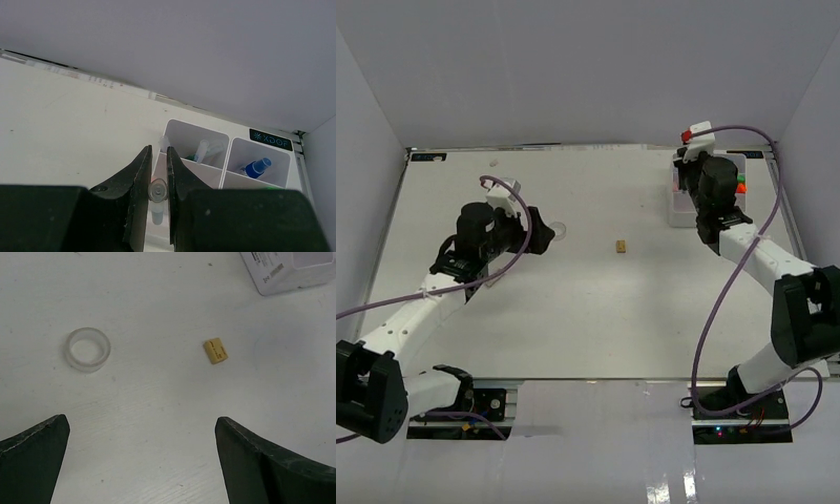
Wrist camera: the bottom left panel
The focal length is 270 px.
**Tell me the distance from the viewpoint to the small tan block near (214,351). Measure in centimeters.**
37.9 centimeters.

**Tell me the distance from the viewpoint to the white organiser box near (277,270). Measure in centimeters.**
42.3 centimeters.

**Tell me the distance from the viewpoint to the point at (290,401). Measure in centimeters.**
42.1 centimeters.

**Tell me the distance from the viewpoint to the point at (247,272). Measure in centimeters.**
47.0 centimeters.

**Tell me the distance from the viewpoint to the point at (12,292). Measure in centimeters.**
31.0 centimeters.

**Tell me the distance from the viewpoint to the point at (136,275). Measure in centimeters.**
38.3 centimeters.

